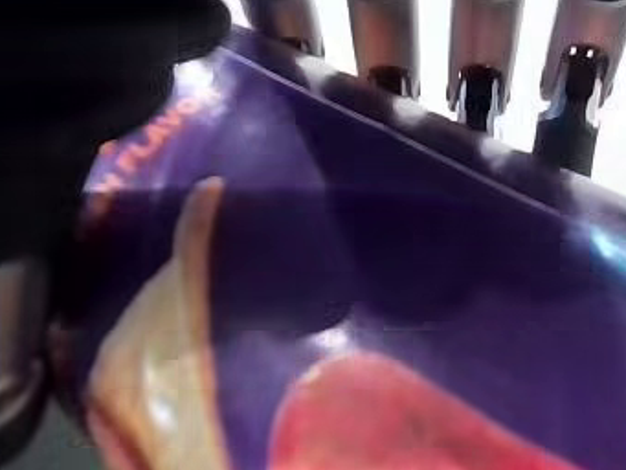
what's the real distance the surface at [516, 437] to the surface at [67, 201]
Around 2.5 inches.
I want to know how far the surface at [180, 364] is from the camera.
Around 3.2 inches.
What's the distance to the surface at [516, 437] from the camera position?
Around 2.6 inches.
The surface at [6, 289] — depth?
Around 3.0 inches.
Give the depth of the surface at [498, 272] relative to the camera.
Around 2.9 inches.
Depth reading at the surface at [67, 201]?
Around 3.0 inches.
